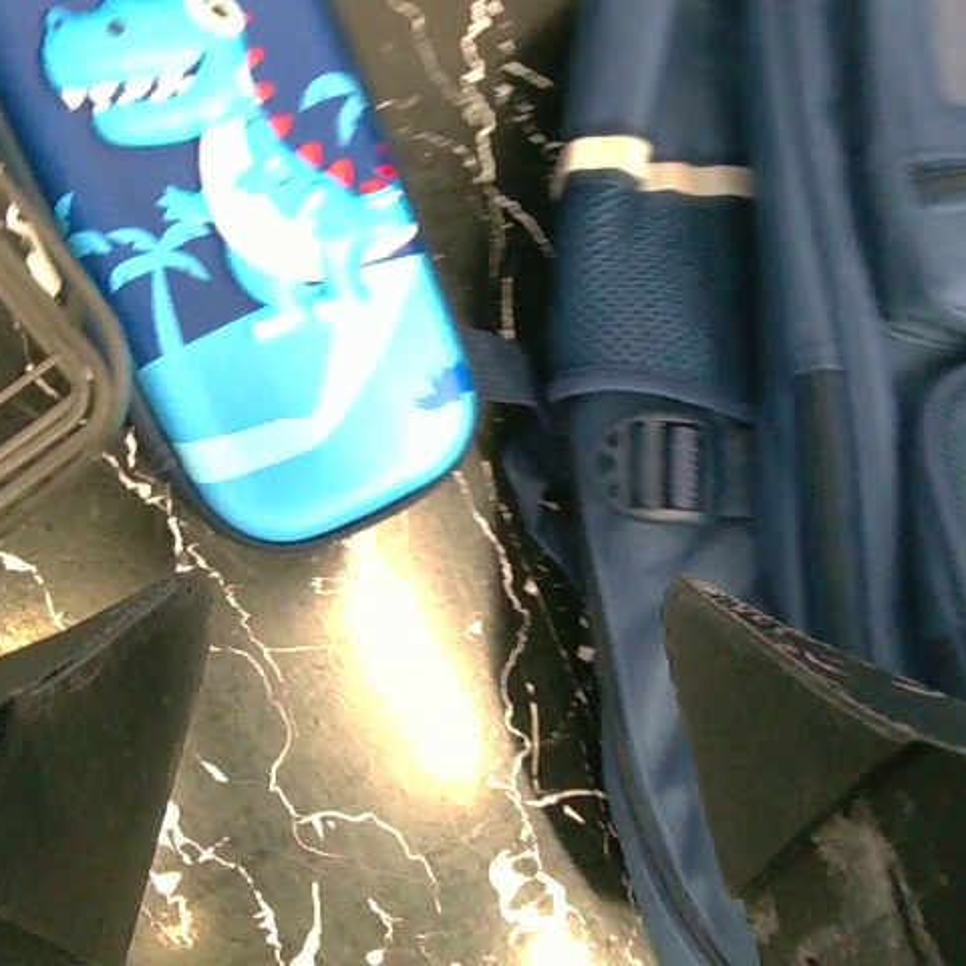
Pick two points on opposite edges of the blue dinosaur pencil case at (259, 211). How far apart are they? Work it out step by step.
Physical size ≈ 8.9 cm
Endpoints: (102, 291), (386, 147)
Size in the image = sqrt((386 - 102)^2 + (291 - 147)^2) = 318 px
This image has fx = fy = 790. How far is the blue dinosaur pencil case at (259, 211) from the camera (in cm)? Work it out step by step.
Distance = focal length * physical size / size in the image = 790 * 8.9 / 318 = 22.1 cm
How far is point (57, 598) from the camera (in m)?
0.244
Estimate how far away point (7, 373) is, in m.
0.235
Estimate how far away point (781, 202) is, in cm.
21.5
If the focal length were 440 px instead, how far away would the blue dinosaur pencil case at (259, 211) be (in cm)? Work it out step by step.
Distance = focal length * physical size / size in the image = 440 * 8.9 / 318 = 12.3 cm
